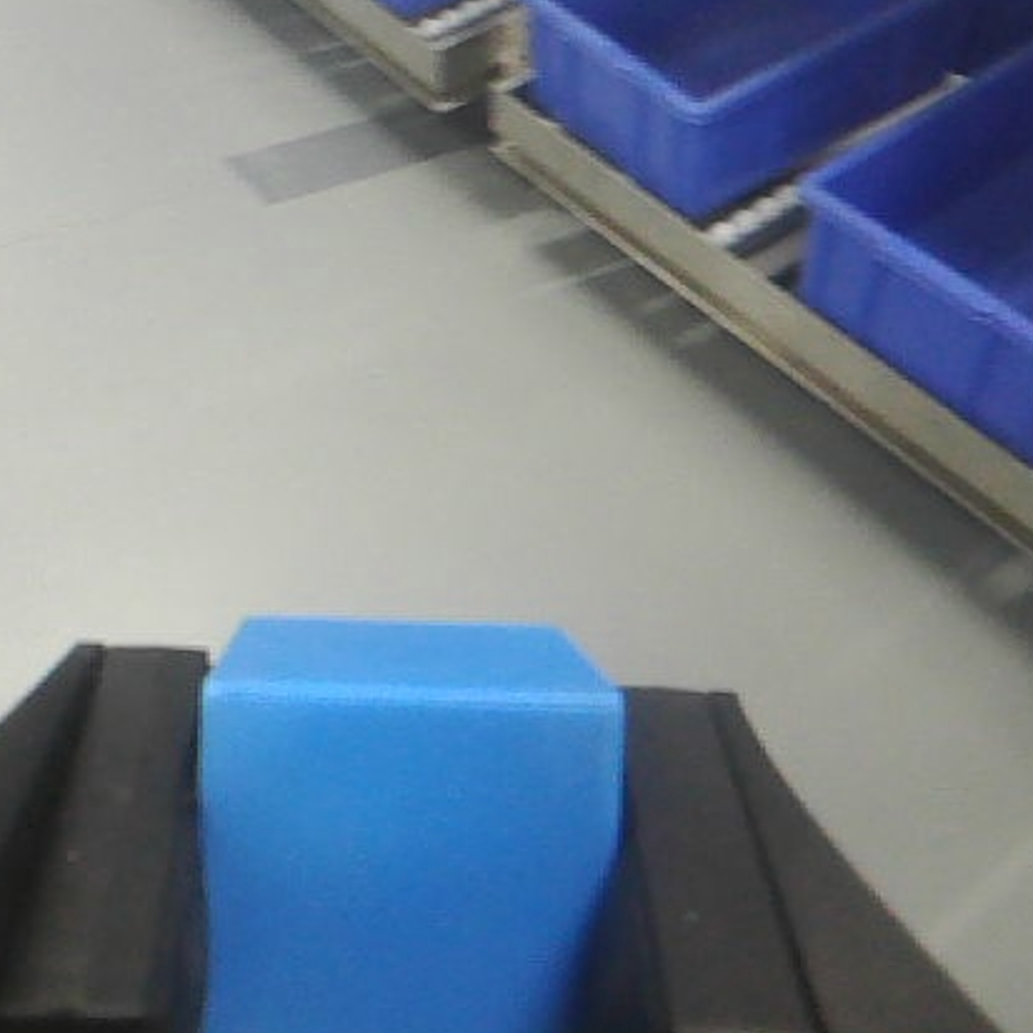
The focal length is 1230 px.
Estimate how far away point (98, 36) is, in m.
2.082
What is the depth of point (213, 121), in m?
1.933
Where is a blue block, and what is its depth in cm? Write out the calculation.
Position in the image: (408, 909)
Opposite edges: (205, 858), (613, 866)
Size in the image = √((613 - 205)² + (866 - 858)²) = 408 px
Real size ≈ 3.6 cm
Distance = focal length × real size / size in the image = 1230 × 3.6 / 408 = 10.9 cm
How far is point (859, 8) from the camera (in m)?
1.658
